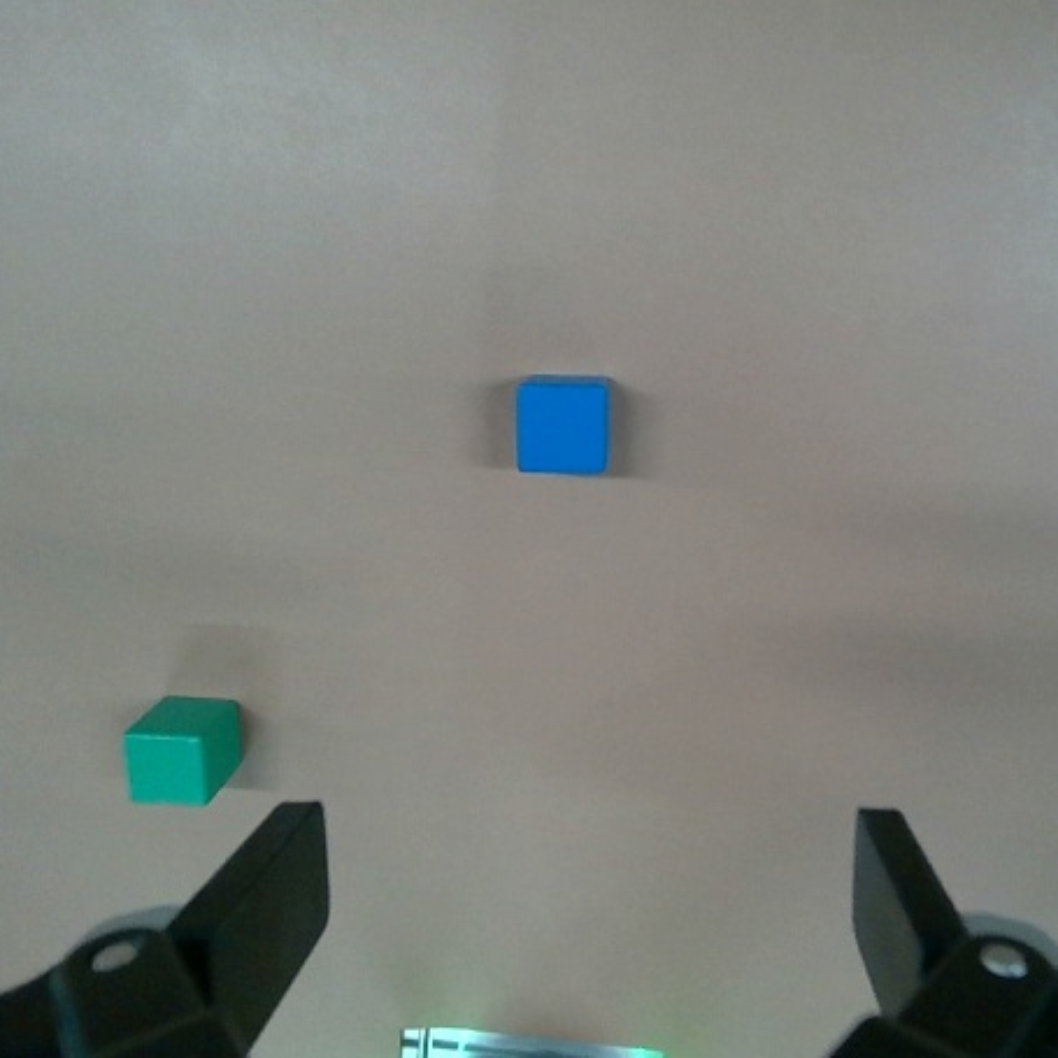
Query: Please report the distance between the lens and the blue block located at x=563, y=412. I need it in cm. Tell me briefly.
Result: 49.5 centimeters or so.
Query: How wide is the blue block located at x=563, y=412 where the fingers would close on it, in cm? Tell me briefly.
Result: 5.1 centimeters wide.
